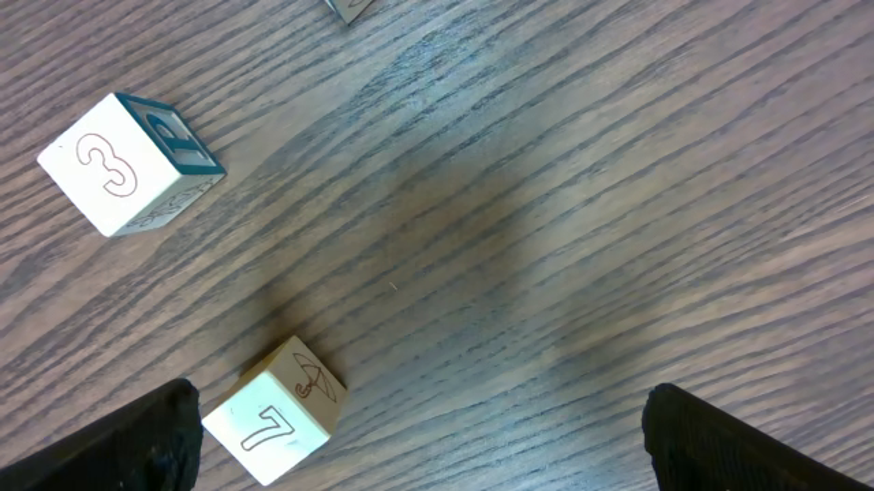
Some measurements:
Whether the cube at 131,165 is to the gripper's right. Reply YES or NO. NO
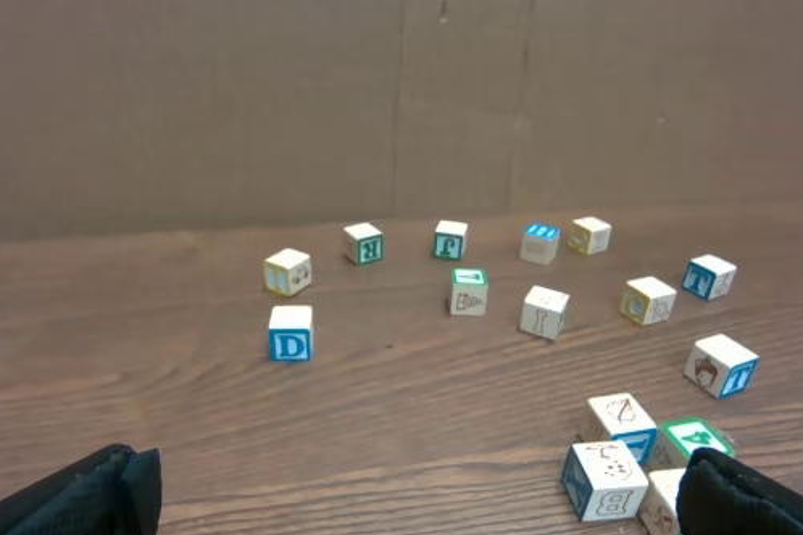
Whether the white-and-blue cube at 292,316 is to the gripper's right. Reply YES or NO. NO
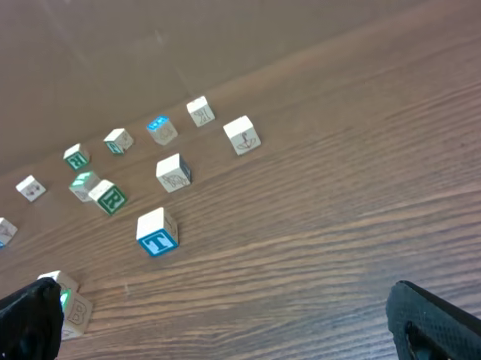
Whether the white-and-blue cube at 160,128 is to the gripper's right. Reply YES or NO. NO
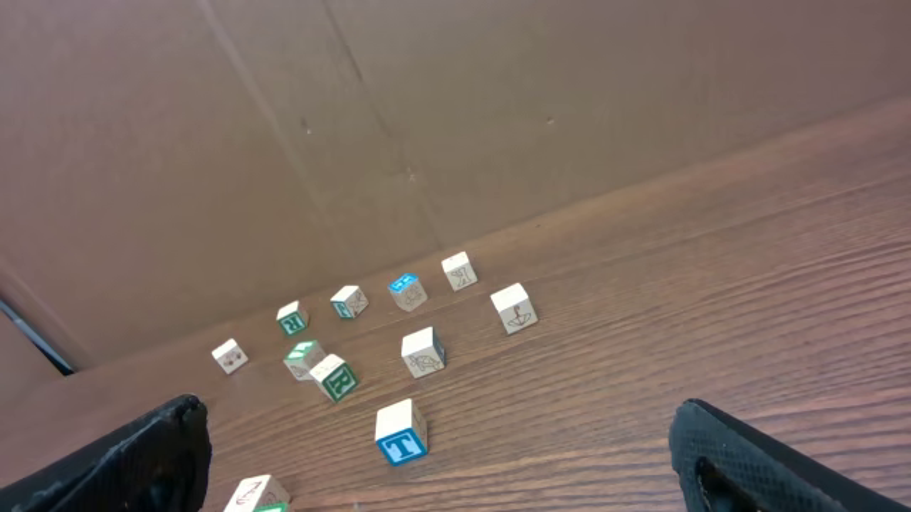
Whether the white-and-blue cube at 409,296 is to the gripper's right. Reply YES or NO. NO
